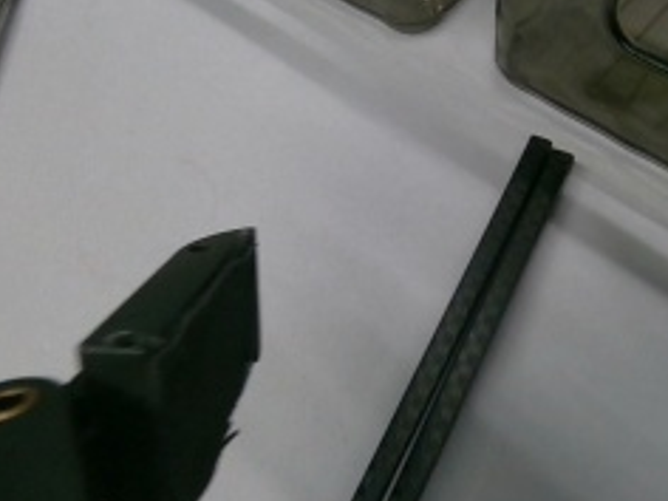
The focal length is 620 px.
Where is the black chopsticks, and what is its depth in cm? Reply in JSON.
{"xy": [465, 335], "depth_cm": 13.6}
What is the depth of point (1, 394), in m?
0.06
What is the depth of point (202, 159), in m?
0.17
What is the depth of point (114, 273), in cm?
15.8
